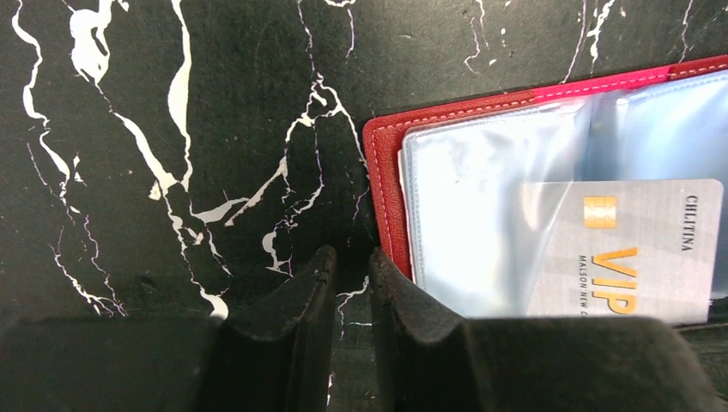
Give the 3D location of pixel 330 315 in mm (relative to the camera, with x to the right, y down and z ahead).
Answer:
(-10, 38, 132)

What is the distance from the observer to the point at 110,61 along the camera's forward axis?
11.4 cm

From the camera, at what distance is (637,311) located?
0.128 m

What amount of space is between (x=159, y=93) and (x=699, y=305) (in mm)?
184

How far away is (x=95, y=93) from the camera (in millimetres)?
118

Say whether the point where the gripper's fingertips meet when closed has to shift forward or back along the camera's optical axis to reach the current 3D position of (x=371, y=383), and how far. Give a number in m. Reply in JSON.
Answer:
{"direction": "forward", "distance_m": 0.038}

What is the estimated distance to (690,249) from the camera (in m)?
0.110

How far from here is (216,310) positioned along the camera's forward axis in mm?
161

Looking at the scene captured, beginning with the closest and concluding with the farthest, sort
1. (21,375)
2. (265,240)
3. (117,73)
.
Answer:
(21,375) < (117,73) < (265,240)

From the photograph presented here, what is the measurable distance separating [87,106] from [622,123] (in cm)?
17.6

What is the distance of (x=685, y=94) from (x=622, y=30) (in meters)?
0.030

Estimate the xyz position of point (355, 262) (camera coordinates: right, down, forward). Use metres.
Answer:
(-0.001, 0.022, 0.152)

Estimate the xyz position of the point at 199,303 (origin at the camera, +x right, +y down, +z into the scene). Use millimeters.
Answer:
(-68, 40, 159)

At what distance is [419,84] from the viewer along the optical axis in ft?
0.397

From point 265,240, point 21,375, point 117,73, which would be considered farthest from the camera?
point 265,240

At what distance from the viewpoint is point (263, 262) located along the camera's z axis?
0.150 m

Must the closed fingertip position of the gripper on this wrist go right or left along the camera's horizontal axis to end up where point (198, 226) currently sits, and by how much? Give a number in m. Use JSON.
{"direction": "left", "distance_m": 0.058}

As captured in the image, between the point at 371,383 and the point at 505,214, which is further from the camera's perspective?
the point at 371,383

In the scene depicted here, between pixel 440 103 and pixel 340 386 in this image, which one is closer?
pixel 440 103

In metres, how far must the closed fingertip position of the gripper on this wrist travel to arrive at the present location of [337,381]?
0.078

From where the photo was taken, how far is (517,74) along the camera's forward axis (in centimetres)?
12.1

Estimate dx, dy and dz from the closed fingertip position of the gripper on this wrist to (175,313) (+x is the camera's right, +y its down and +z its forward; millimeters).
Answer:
(-77, 28, 12)

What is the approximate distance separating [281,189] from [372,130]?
0.129 ft

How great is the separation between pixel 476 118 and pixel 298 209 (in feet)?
0.233

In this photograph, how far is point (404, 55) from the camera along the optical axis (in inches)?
4.60

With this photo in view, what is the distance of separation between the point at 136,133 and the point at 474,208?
0.390ft

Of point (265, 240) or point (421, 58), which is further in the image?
point (265, 240)
